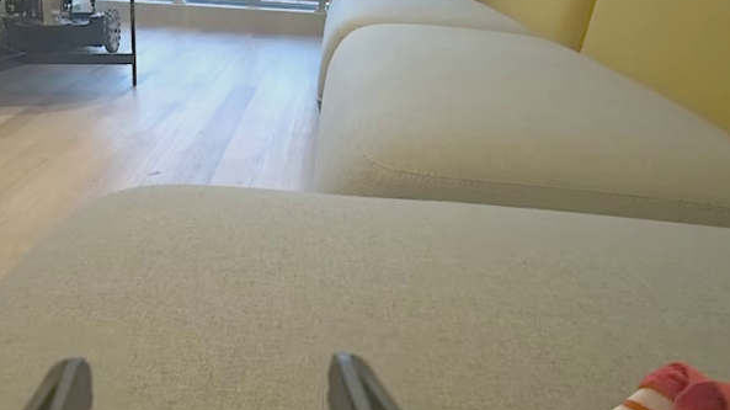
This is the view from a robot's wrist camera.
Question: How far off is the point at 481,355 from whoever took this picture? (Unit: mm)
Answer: Its depth is about 321 mm.

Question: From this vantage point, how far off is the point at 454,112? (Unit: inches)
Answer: 33.9 in.

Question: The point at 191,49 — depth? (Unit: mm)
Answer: The point at 191,49 sits about 2940 mm away.

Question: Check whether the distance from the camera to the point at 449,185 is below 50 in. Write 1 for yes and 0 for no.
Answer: 1

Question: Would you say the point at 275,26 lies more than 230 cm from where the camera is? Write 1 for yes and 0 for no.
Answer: 1

